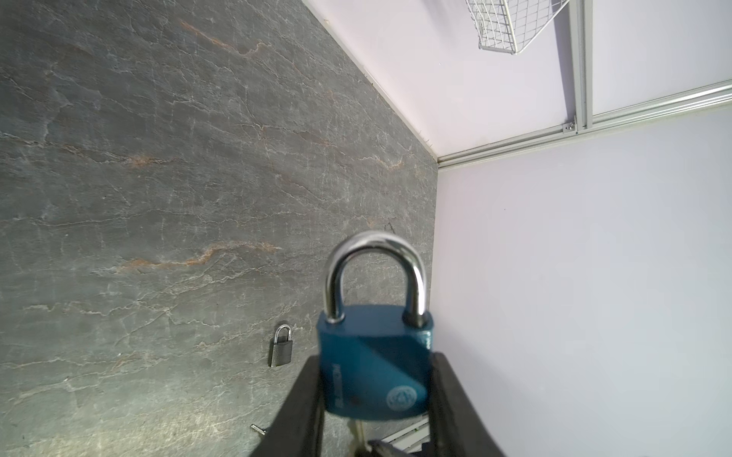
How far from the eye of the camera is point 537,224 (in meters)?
0.688

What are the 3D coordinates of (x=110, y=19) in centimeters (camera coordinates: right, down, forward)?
(-26.2, -19.3, 25.8)

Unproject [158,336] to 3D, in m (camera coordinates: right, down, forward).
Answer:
(-0.222, 0.109, 0.268)

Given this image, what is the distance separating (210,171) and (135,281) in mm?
136

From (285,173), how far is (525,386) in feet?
2.303

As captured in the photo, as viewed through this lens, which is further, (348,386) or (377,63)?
(377,63)

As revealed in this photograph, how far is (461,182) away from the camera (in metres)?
0.849

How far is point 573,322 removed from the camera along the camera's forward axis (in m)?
0.595

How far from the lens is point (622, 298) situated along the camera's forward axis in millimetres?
557

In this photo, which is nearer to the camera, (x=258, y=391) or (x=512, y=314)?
(x=258, y=391)

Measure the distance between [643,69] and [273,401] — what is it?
34.72 inches

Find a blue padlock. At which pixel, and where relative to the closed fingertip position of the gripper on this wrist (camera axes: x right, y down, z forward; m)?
(368, 344), offset (0.000, -0.017, -0.016)

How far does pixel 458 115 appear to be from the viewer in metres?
0.716

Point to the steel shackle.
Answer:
[377, 269]

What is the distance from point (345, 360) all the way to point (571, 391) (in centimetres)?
73.1

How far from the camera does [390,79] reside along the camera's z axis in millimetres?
632

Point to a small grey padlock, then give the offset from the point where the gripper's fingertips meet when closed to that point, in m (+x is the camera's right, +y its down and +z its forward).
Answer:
[281, 347], offset (-0.126, 0.113, 0.272)

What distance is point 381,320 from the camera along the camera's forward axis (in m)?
0.083

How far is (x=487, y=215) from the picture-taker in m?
0.772

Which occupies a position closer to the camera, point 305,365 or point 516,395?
point 305,365
